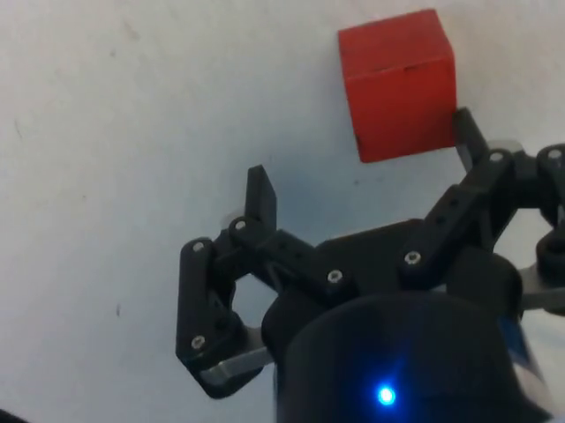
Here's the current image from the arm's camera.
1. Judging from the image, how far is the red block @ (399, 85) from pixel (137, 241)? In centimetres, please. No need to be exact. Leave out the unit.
23
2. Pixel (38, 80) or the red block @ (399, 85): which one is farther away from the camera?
pixel (38, 80)
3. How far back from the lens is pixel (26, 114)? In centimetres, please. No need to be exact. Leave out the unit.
31
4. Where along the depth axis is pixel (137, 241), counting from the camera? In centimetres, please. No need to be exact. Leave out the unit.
38
